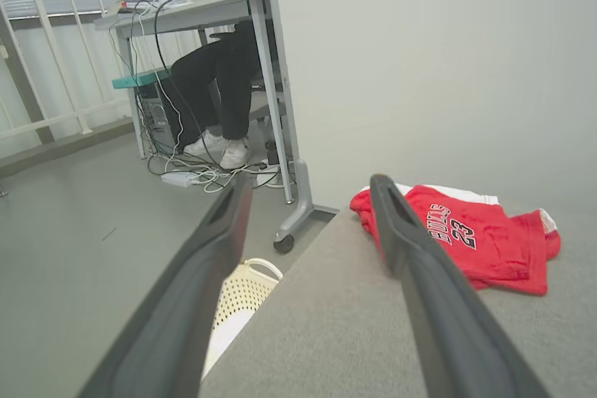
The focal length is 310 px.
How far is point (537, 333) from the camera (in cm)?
27.0
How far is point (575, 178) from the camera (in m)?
0.653
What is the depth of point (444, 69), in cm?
69.7
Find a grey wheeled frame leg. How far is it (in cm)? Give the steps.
Position in the image: (284, 239)
Opposite edges: (285, 253), (307, 171)
Span in the image = √((307 - 285)² + (253 - 171)²) = 85 px
True span ≈ 28.0 cm
Distance from the camera = focal length · true span / span in the image = 310 · 28.0 / 85 = 102.1 cm
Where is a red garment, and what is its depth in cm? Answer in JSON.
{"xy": [500, 247], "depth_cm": 35.8}
